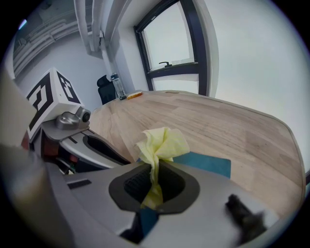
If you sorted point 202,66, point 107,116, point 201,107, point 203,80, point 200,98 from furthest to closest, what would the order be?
point 203,80 > point 202,66 > point 107,116 > point 200,98 > point 201,107

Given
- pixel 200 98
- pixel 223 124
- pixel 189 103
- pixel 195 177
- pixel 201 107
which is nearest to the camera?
pixel 195 177

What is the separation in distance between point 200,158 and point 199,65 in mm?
698

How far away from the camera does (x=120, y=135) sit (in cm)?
21.1

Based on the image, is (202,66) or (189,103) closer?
(189,103)

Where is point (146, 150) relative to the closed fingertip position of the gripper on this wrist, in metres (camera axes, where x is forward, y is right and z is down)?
(-0.007, -0.007, -0.015)

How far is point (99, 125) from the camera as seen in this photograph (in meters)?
0.307

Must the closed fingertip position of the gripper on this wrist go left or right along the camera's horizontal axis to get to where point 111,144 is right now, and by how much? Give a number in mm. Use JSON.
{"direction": "left", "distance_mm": 79}

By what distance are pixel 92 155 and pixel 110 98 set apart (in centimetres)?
161.3

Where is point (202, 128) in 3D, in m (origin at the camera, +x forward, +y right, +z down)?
(0.163, 0.112, 0.012)

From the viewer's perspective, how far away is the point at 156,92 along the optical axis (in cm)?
55.5

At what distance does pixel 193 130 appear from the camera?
0.167m

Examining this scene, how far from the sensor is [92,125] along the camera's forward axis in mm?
337

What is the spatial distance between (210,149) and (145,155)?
0.119m

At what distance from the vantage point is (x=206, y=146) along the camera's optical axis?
0.405 ft

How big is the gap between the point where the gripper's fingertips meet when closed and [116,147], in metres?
0.119

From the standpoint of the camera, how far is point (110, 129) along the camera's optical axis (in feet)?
0.840

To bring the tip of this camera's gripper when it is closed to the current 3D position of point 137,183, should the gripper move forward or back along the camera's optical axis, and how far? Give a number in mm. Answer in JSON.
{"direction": "back", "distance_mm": 45}

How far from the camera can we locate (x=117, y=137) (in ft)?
0.674

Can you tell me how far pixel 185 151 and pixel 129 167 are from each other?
0.081 metres

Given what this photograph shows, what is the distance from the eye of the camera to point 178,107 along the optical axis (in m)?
0.275

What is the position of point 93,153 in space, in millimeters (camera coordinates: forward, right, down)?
(70, -78, 36)

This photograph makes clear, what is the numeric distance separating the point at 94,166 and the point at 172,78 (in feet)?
3.317

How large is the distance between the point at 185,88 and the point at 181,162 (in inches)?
33.62

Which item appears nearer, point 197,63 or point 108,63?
point 197,63

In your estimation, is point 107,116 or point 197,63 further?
point 197,63

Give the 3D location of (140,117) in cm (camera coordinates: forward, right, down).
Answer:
(27.2, -6.2, -2.2)
